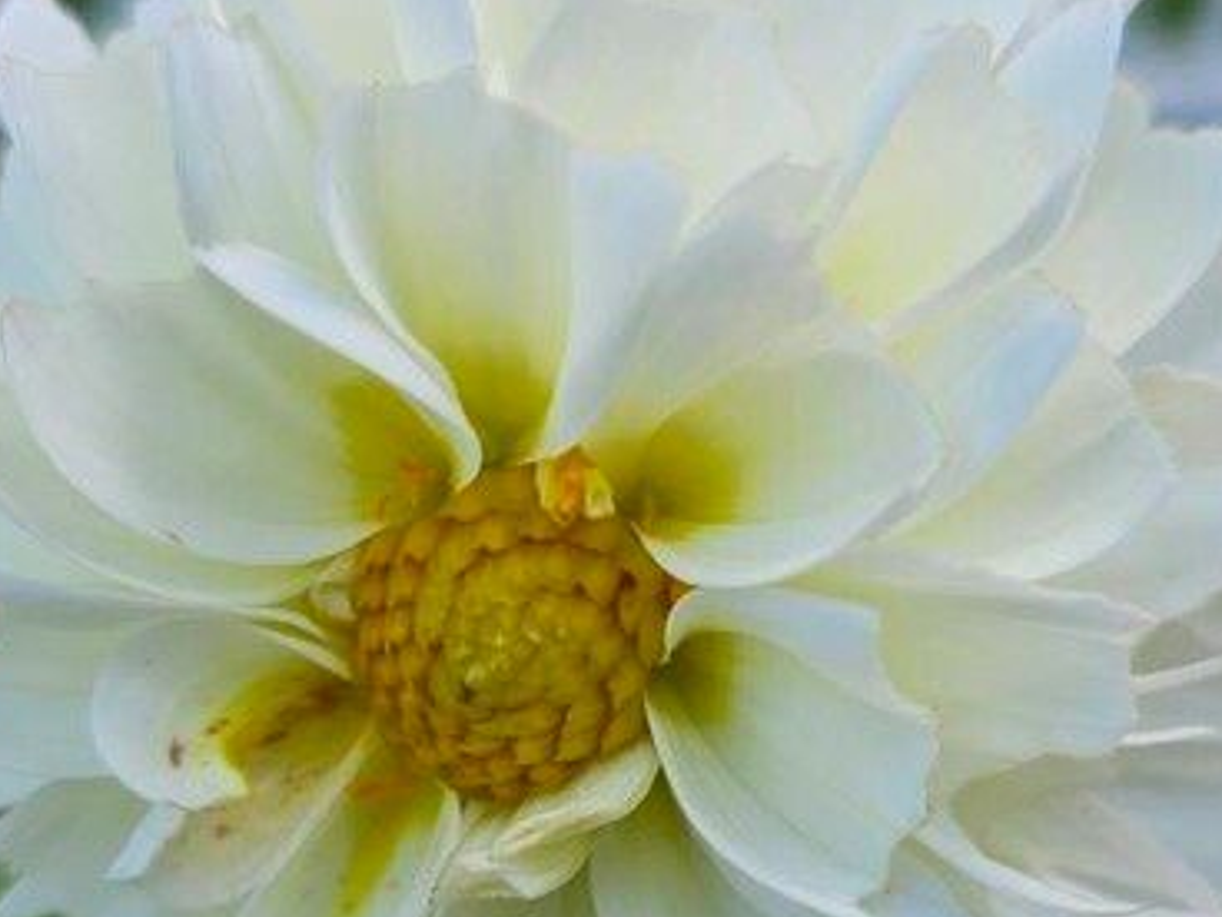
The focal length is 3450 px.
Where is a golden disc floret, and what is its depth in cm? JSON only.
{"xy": [513, 629], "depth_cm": 22.3}
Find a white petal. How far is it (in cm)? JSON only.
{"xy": [217, 423], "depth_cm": 22.3}
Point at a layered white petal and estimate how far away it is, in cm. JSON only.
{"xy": [788, 742], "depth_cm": 22.0}
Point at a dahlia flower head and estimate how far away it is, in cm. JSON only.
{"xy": [619, 500], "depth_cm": 23.2}
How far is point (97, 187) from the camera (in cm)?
22.3
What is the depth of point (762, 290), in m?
0.21
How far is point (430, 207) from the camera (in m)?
0.22
